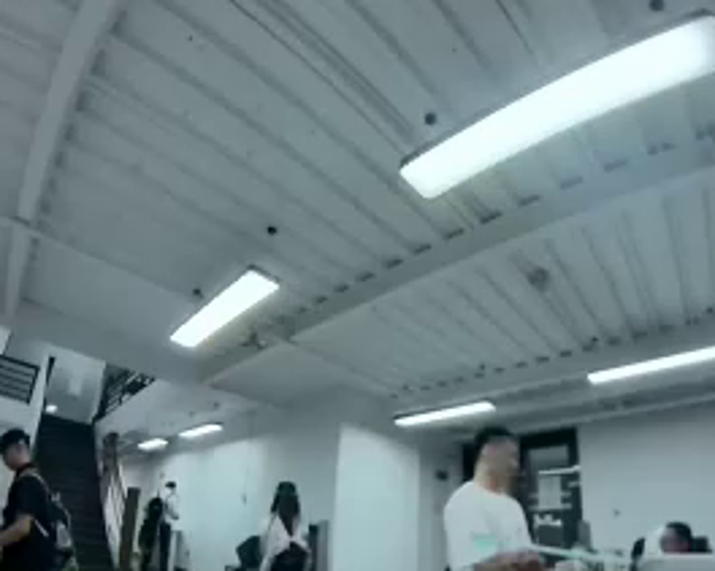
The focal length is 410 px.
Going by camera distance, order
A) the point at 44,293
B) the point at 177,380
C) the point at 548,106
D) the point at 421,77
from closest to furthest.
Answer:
the point at 548,106 → the point at 421,77 → the point at 44,293 → the point at 177,380

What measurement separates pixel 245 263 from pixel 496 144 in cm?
196.9

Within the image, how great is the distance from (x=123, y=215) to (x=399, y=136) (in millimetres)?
1779

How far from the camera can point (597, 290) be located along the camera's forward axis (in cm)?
283.7

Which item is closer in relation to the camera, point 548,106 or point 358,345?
point 548,106

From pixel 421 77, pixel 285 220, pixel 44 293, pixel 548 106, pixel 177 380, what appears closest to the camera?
pixel 548 106

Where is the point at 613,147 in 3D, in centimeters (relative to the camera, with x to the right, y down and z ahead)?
(123.2, -75.4, 186.6)

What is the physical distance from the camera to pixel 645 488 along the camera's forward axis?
379.0 cm

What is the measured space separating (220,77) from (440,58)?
0.933 m

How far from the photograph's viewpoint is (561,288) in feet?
9.382

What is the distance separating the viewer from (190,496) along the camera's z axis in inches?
219.14

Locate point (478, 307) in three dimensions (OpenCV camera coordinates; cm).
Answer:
(95.4, 14.9, 319.6)

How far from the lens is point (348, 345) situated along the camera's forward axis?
3909 mm

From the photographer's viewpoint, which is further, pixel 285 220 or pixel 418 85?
pixel 285 220

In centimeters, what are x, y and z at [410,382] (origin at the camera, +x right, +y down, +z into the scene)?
(60.6, 110.9, 459.0)

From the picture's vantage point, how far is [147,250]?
2851mm

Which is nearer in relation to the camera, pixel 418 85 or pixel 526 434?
pixel 418 85

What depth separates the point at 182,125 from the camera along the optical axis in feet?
6.664

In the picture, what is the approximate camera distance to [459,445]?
18.375ft

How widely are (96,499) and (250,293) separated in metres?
4.967

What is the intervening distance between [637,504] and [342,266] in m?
4.468

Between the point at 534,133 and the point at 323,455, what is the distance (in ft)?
12.914

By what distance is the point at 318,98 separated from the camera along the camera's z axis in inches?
74.83
